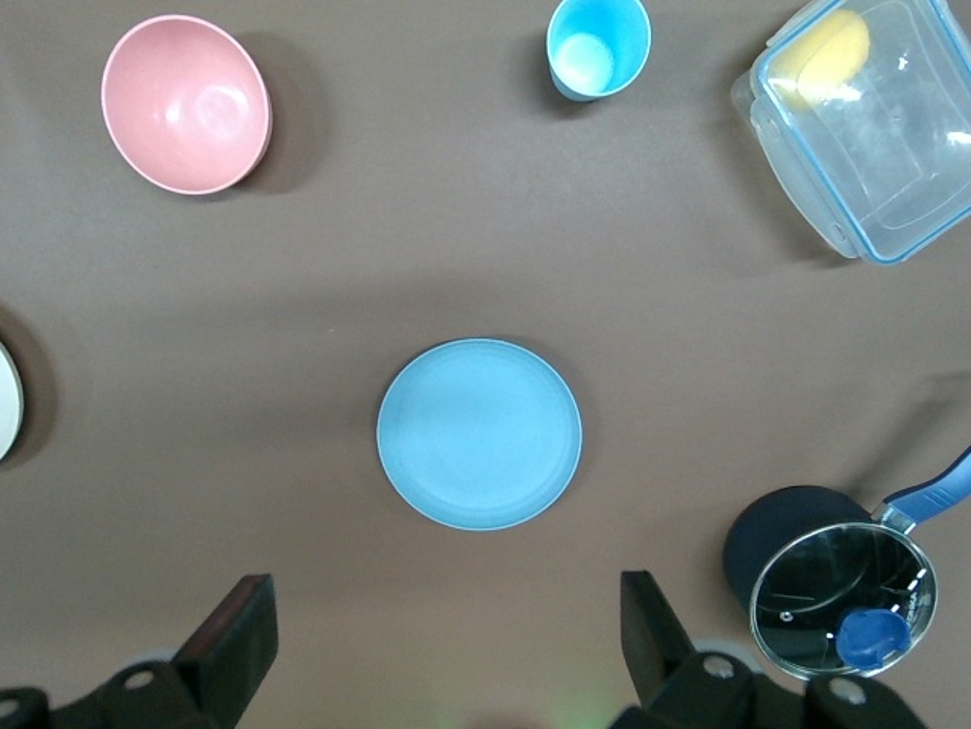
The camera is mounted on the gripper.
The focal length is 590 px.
Question: How wide is the blue plate at (480, 435) from the gripper's point of view?
A) 30.5cm
B) 13.7cm
C) 20.4cm
Answer: C) 20.4cm

